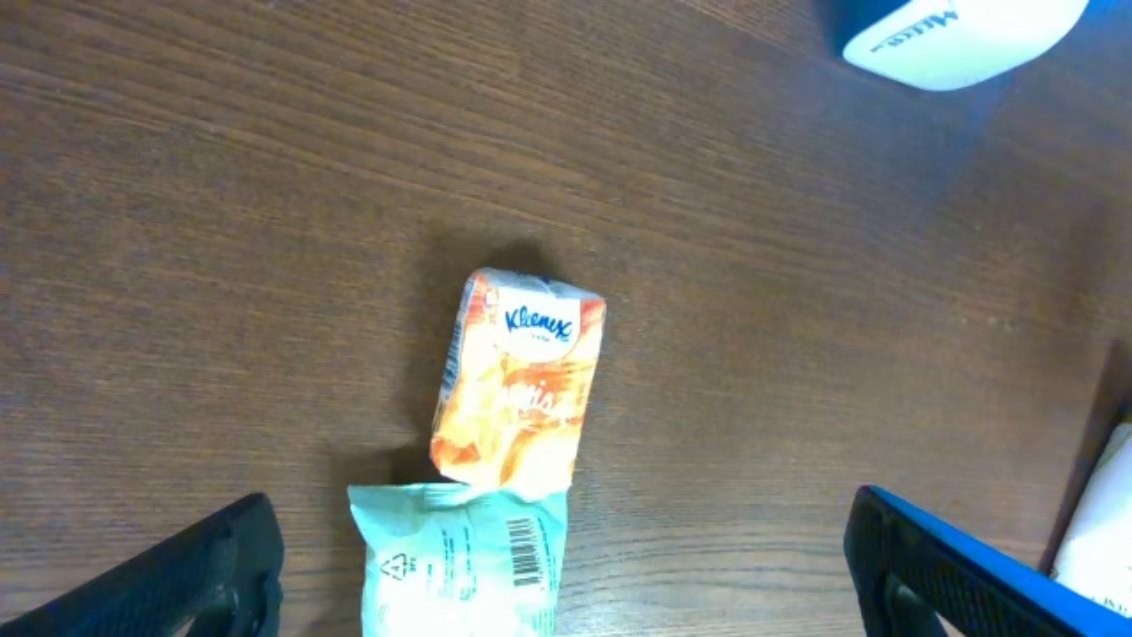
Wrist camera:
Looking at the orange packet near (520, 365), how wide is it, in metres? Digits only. 0.052
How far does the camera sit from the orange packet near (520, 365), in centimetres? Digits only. 20.8
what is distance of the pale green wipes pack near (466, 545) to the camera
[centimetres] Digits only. 20.3
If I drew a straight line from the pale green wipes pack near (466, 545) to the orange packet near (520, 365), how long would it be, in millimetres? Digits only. 66
